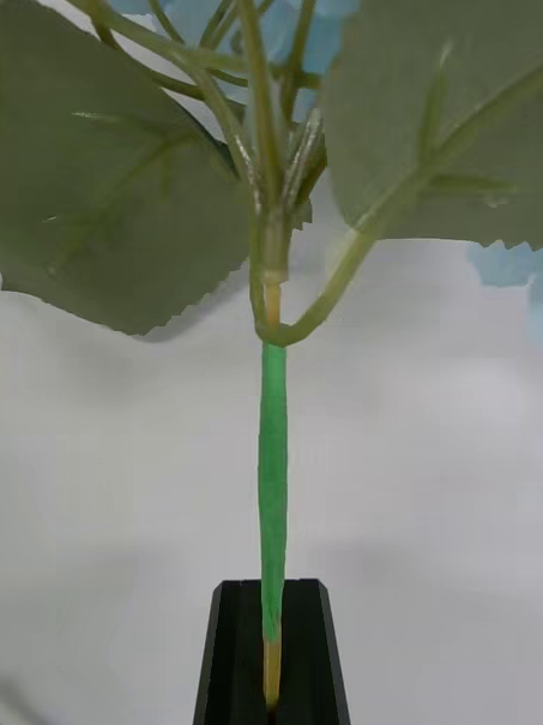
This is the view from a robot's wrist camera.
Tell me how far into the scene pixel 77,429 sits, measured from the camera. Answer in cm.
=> About 15 cm.
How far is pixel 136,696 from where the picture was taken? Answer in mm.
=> I'd say 174 mm.
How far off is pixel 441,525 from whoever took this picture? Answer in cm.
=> It's 16 cm away.
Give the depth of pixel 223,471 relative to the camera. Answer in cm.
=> That's 16 cm.
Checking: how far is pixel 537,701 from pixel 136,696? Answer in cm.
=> 15 cm or so.
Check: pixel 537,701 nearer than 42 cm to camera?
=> Yep
